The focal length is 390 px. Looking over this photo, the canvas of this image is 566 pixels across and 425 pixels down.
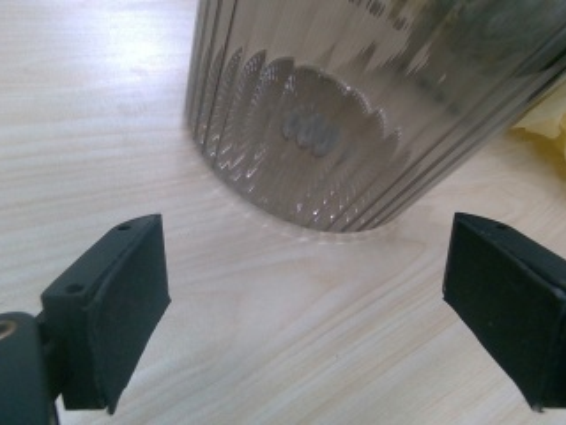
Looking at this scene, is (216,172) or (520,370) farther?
(216,172)

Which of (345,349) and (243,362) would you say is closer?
(243,362)

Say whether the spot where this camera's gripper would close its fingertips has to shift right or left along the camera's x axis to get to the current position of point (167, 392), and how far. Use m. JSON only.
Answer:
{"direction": "left", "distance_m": 0.052}

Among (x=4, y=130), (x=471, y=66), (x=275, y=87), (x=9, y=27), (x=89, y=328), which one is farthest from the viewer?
(x=9, y=27)

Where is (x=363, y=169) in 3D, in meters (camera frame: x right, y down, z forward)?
(0.037, -0.020, 0.179)

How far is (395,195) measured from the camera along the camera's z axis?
7.93 inches

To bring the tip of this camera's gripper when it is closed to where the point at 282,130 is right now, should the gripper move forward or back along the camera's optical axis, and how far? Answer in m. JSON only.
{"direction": "forward", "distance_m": 0.055}

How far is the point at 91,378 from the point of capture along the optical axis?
2.57 inches

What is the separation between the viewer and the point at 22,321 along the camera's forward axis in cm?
6.1

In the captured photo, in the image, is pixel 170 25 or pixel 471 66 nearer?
pixel 471 66

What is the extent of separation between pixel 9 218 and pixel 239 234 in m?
0.106

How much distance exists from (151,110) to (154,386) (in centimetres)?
15.6

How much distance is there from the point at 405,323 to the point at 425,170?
0.281 feet

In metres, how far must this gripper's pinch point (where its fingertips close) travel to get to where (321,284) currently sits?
0.099

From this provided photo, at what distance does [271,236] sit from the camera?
0.212m

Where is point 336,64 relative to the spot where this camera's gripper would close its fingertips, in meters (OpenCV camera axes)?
(0.014, -0.060, 0.023)

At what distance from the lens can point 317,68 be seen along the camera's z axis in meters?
0.141

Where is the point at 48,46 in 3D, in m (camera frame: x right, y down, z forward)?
(-0.144, -0.101, 0.228)

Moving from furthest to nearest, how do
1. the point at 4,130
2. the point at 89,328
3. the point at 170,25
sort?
the point at 170,25
the point at 4,130
the point at 89,328

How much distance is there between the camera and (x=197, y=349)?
164 mm

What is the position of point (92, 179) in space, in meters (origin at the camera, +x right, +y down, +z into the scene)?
(-0.096, -0.016, 0.190)

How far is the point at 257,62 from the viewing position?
153mm

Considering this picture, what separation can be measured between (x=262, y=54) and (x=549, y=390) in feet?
0.441

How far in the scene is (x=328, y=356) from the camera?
18.5cm

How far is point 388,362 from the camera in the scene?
19.6cm

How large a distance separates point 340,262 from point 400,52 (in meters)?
0.123

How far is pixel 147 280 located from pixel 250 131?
11.0cm
